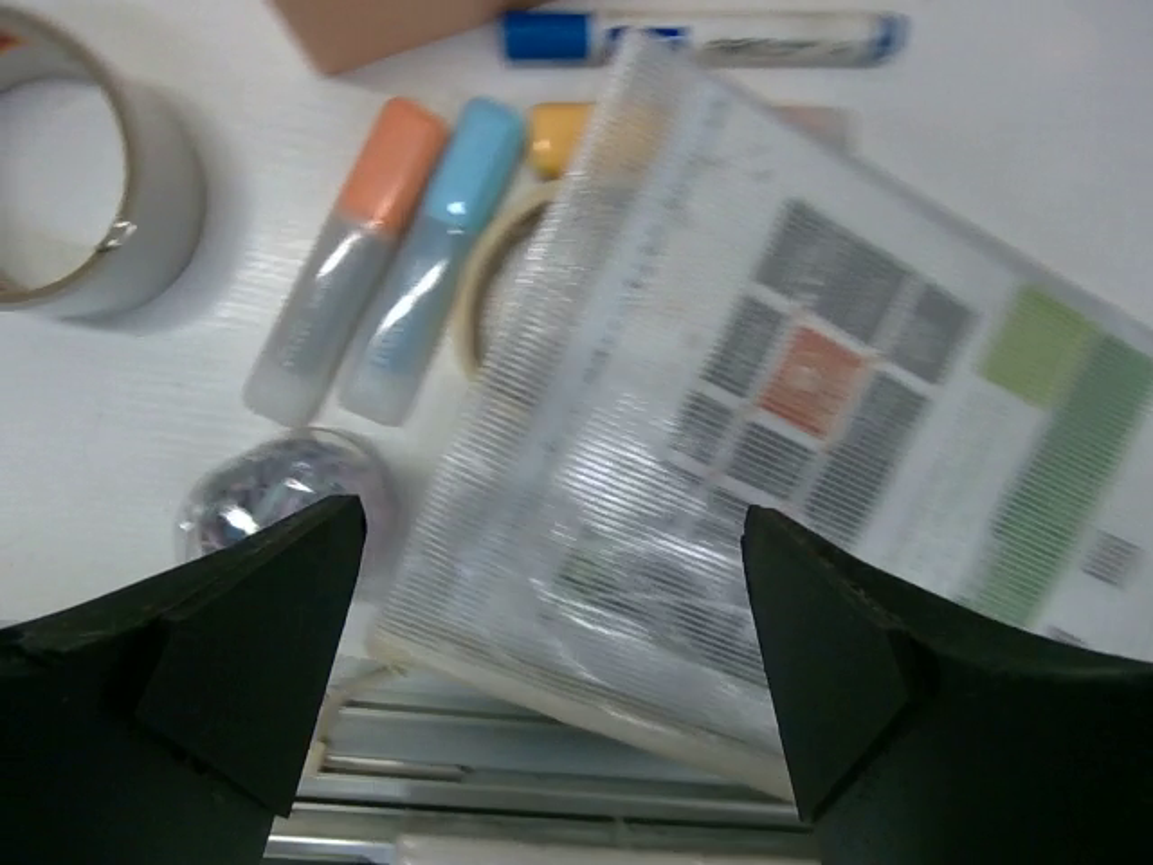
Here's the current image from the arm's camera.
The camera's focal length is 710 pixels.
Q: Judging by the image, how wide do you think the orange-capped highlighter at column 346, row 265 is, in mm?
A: roughly 25 mm
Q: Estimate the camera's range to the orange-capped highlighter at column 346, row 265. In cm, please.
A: roughly 24.2 cm
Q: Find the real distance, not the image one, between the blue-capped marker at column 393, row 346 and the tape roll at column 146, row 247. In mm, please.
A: roughly 81 mm
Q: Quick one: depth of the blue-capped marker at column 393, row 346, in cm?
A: roughly 25.0 cm
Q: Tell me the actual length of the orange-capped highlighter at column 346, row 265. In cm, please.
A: roughly 11.9 cm
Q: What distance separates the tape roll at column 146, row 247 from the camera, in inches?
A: roughly 8.6 in
